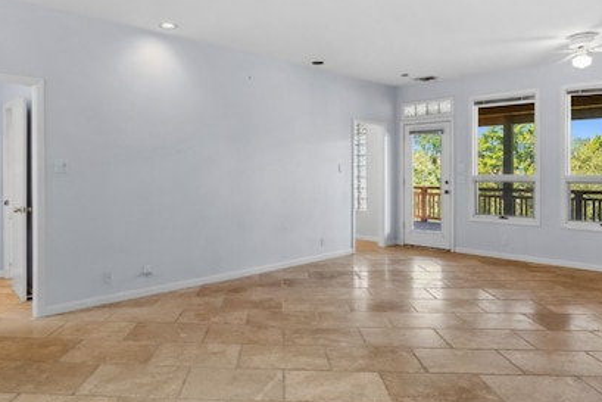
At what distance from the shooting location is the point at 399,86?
26.3 feet

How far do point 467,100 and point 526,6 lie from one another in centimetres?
312

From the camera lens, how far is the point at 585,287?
5463 mm

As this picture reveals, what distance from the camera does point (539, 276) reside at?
5997 mm

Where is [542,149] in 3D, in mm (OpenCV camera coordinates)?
(3283, -722, 6713)

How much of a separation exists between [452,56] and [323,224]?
2.80 meters

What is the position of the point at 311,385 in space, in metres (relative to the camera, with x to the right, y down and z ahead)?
(0.05, 1.10, 2.86)

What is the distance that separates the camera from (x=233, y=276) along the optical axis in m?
5.50

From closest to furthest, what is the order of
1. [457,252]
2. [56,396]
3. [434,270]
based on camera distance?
[56,396] < [434,270] < [457,252]

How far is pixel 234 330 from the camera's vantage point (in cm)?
375

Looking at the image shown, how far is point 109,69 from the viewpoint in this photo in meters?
4.25

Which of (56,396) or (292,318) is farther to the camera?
(292,318)

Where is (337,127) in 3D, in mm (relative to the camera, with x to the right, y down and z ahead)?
(524, -1101, 6928)

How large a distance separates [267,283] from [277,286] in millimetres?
173

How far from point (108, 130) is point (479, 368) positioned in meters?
3.65

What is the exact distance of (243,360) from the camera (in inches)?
126

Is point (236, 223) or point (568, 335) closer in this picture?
point (568, 335)

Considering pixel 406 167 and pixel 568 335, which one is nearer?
pixel 568 335

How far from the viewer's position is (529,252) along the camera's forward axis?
6924mm

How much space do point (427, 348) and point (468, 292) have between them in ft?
6.04

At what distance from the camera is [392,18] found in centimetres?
447

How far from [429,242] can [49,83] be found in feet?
20.3

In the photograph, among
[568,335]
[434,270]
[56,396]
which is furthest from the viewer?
[434,270]
